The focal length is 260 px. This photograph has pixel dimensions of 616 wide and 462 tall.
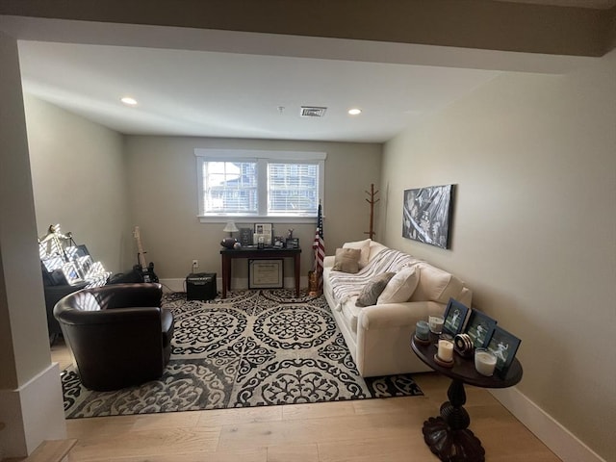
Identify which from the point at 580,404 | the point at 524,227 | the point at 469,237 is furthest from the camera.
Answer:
the point at 469,237

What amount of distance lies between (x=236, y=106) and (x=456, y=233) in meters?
2.56

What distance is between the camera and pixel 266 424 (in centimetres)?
173

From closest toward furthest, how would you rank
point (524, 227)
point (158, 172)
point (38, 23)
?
point (38, 23) < point (524, 227) < point (158, 172)

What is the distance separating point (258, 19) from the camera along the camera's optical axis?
3.80 ft

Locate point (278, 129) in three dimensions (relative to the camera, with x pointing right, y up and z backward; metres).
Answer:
(-0.41, 1.41, -3.60)

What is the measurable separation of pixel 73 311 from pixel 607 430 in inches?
129

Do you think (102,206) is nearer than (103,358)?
No

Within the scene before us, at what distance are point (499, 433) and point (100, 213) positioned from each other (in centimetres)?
468

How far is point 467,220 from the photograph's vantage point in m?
2.34

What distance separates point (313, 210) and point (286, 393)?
296 cm

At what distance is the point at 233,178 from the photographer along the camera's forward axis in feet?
14.1

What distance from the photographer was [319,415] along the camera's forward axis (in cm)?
181

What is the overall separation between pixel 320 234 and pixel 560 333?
9.79ft

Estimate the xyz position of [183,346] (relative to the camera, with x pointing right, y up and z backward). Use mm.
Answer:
(-1260, -1163, -2629)

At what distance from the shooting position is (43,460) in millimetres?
1224

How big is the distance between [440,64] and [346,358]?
2372 mm

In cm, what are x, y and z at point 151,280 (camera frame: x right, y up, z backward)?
(-234, -74, -388)

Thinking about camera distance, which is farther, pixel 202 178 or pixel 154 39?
pixel 202 178

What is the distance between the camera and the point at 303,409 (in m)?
1.86

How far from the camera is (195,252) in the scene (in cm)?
429

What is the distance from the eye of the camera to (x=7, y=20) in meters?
1.08
